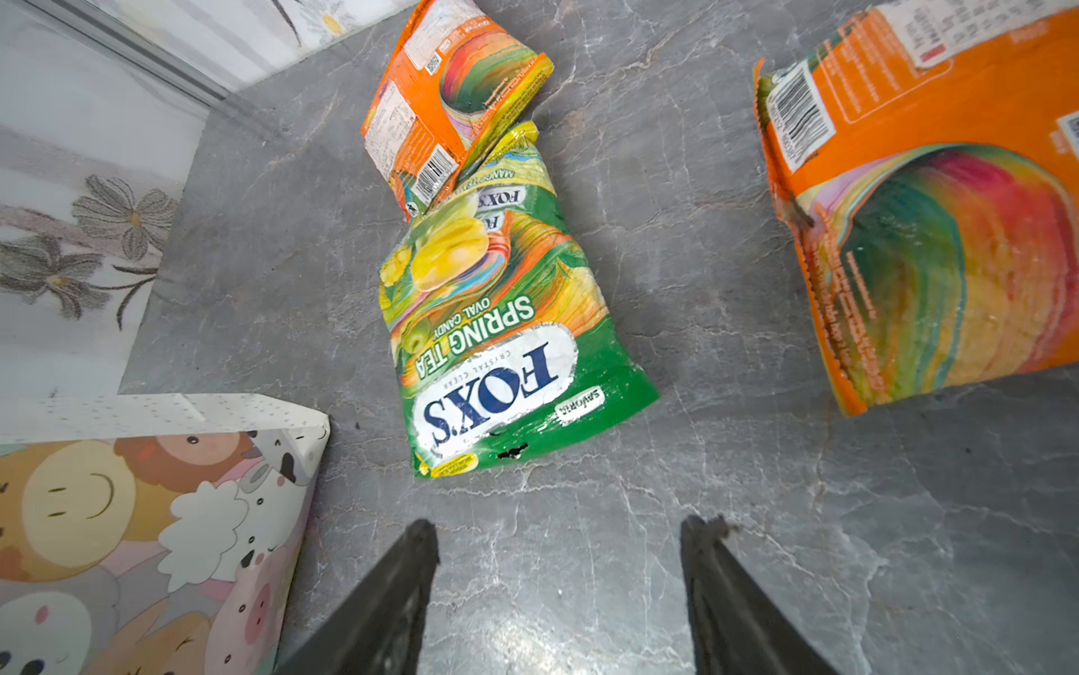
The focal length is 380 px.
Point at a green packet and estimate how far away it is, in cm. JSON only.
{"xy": [518, 376], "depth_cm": 17.1}
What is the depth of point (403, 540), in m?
0.082
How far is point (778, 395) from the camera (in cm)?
14.7
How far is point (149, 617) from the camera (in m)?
0.172
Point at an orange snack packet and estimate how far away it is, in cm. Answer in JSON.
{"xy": [462, 78], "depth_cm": 23.5}
